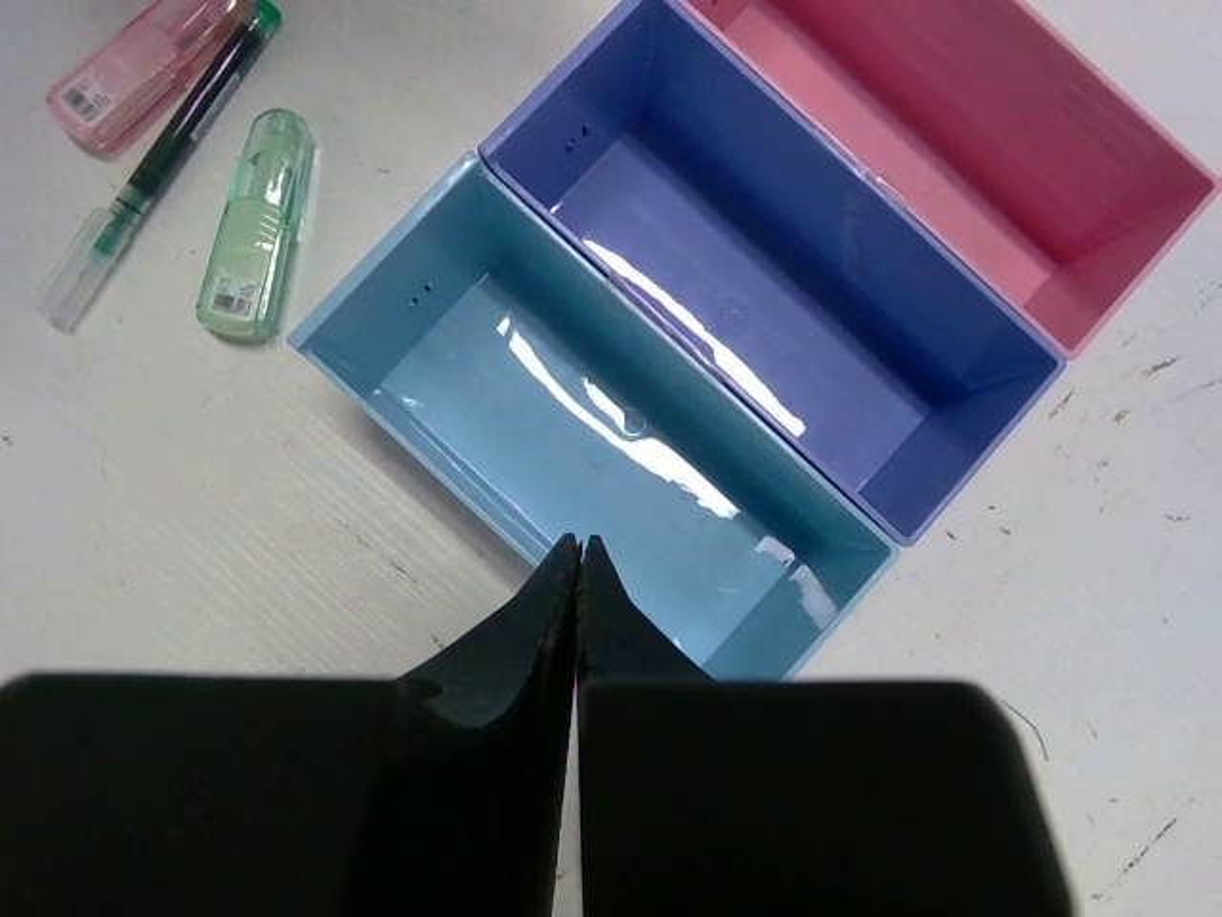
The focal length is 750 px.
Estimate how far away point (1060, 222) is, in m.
0.27
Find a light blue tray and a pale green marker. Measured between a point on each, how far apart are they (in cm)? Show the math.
Light blue tray: at (472, 333), depth ≈ 27.8 cm
Pale green marker: at (239, 306), depth ≈ 26.5 cm
Offset in the image plane ≈ 8.1 cm
Depth offset = 27.8 − 26.5 = 1.3 cm
Straight-line distance = √(offset in the image plane² + depth offset²) = √(8.1² + 1.3²) = 8.2 cm
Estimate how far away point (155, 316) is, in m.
0.28
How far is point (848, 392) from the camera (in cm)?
28.3
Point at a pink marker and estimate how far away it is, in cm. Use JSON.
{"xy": [117, 94], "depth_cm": 26.6}
